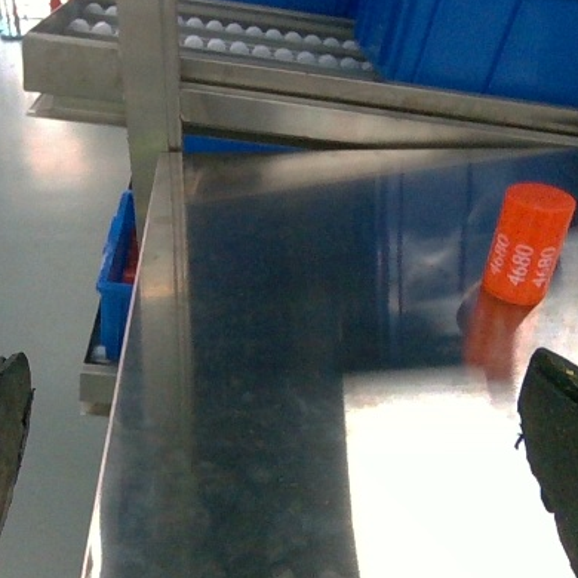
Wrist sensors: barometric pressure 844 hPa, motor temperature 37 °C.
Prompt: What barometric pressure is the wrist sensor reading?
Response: 844 hPa

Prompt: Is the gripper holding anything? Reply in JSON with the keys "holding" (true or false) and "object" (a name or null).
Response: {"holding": false, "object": null}

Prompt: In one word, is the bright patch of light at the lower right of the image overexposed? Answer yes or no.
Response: Yes

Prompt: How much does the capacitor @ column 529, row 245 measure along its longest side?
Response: Looks like 9.3 cm.

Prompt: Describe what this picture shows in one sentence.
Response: An orange cylinder printed with "4680" stands on a shiny metal surface, with blue containers and a metal rack with rows of white rollers or balls in the background.

